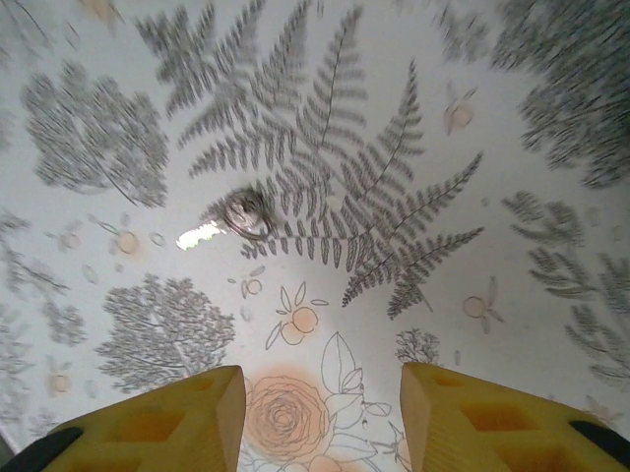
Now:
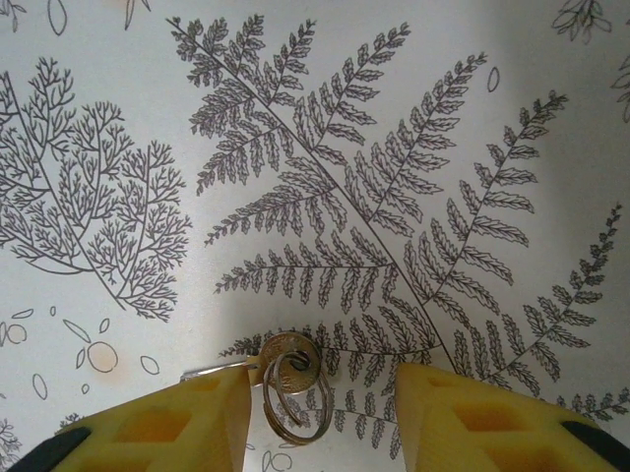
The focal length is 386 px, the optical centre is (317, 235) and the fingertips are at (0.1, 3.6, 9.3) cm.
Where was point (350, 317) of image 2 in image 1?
[274, 171]
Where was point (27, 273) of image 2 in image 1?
[73, 198]
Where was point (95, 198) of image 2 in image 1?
[109, 138]
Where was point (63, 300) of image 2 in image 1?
[97, 210]
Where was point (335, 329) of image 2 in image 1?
[267, 182]
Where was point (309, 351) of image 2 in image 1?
[254, 200]
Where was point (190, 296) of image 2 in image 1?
[176, 185]
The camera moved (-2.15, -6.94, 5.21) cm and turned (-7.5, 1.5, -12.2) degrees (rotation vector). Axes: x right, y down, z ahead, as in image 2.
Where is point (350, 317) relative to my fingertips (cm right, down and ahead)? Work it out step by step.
In image 1: (274, 171)
Lens distortion: small
Corrected for the turn = (274, 171) rotated by (7.5, -1.5, 12.2) degrees = (283, 109)
Shift in y = 109 - 317 = -208 px
Pixels from centre = 109 - 235 = -126 px
Depth = (focal length * move down - pixels from centre * move ahead) / shift = (386 * (-6.94) - (-126) * 5.21) / (-208) = (-2678.84 - (-656.46)) / (-208) = -2022.38 / (-208) = 9.7 cm
Right of the camera = (x - centre x) * depth / focal length = (350 - 317) * 9.7 / 386 = 0.8 cm
Down from the camera = (y - centre y) * depth / focal length = (317 - 235) * 9.7 / 386 = 2.1 cm
From the fingertips = (right, down, depth) - fingertips = (0.8, 2.1, 9.7) - (0.1, 3.6, 9.3) = (0.7, -1.5, 0.4) cm
Is that point where the fingertips would close? maybe
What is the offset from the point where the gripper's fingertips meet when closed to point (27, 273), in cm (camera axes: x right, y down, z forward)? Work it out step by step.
In image 1: (73, 198)
Lens distortion: small
Corrected for the turn = (73, 198) rotated by (7.5, -1.5, 12.2) degrees = (70, 90)
Shift in y = 90 - 273 = -183 px
Pixels from centre = 90 - 235 = -145 px
Depth = (focal length * move down - pixels from centre * move ahead) / shift = (386 * (-6.94) - (-145) * 5.21) / (-183) = (-2678.84 - (-755.45)) / (-183) = -1923.39 / (-183) = 10.5 cm
Right of the camera = (x - centre x) * depth / focal length = (27 - 317) * 10.5 / 386 = -7.9 cm
Down from the camera = (y - centre y) * depth / focal length = (273 - 235) * 10.5 / 386 = 1.0 cm
From the fingertips = (right, down, depth) - fingertips = (-7.9, 1.0, 10.5) - (0.1, 3.6, 9.3) = (-8.0, -2.6, 1.2) cm
Is that point where the fingertips would close? no
